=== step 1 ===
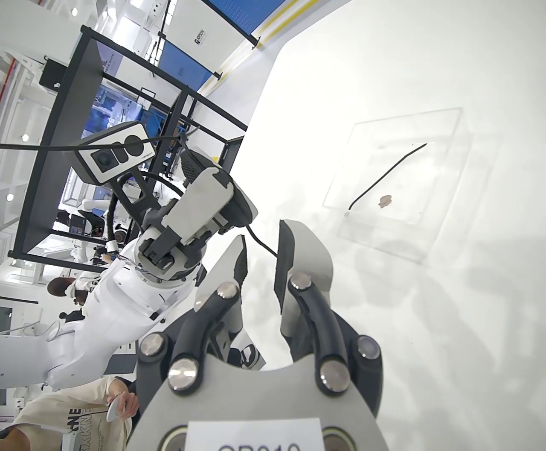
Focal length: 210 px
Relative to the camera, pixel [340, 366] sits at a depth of 6.1 centimeters.
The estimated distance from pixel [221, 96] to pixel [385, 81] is 390.5 centimeters.
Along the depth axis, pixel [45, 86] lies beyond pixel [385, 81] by 232.6 centimeters.
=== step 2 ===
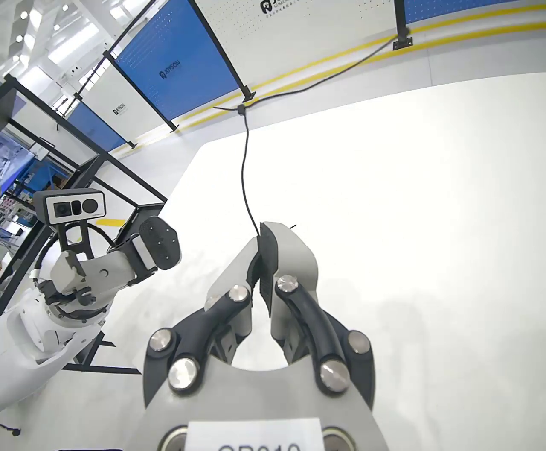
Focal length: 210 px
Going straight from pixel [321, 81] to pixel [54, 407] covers 314.8 centimeters.
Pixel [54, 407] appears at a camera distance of 131.7 centimeters.
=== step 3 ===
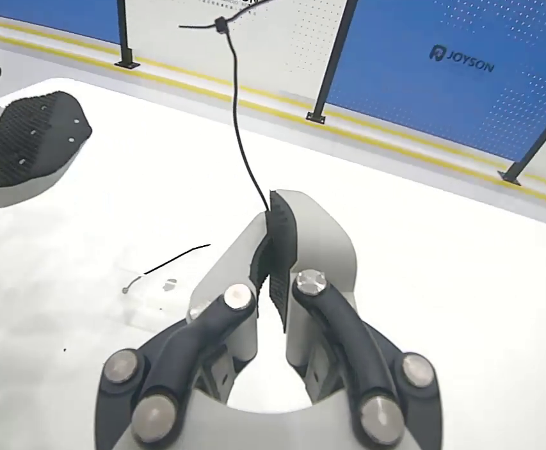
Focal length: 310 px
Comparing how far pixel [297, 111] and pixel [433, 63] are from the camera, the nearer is pixel [433, 63].
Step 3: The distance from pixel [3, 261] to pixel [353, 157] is 168.2 centimeters.
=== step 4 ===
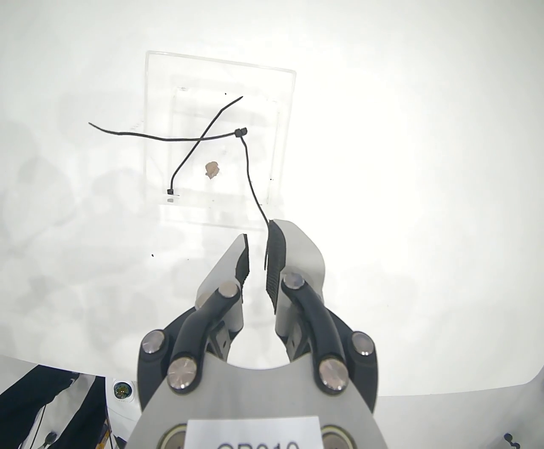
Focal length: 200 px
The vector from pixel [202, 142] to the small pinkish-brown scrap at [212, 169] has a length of 2.4 centimeters.
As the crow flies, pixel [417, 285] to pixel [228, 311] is 24.3 centimeters.
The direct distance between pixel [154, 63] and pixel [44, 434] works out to 164.2 centimeters.
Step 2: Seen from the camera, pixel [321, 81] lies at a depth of 166.1 centimeters.
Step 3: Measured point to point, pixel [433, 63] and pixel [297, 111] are 87.1 centimeters apart.
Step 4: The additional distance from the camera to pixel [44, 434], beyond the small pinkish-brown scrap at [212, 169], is 70.7 centimeters.
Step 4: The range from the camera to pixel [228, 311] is 7.9 centimeters.
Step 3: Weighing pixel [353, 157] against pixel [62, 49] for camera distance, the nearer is pixel [353, 157].
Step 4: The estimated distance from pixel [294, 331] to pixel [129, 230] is 17.5 centimeters.
